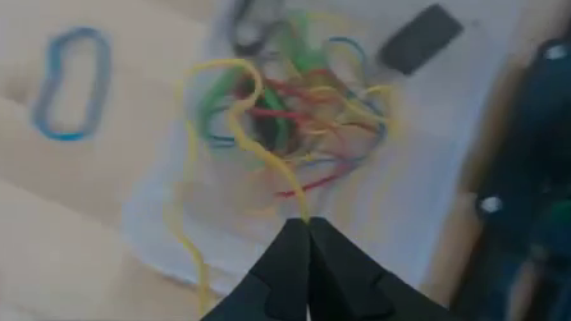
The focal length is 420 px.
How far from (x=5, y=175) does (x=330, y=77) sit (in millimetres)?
212

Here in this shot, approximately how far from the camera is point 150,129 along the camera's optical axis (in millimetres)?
255

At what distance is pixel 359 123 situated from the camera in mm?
274

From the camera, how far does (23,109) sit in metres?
0.243

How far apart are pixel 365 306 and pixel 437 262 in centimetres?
24.8

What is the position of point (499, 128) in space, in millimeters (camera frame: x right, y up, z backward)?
(147, 22, -291)

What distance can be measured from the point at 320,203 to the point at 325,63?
0.301 ft

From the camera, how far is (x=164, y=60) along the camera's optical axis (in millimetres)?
255

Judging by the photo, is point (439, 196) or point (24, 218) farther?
point (439, 196)

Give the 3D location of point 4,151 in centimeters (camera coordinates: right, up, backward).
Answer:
(-17.2, 0.5, -24.2)

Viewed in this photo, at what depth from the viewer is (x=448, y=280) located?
0.947 feet

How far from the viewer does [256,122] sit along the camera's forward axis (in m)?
0.263

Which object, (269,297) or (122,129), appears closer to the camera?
(269,297)

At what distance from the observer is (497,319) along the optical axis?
28.2 cm

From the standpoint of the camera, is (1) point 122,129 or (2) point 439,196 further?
(2) point 439,196

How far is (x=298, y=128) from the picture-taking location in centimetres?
26.7

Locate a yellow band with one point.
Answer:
(255, 146)

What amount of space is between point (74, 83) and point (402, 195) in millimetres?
222
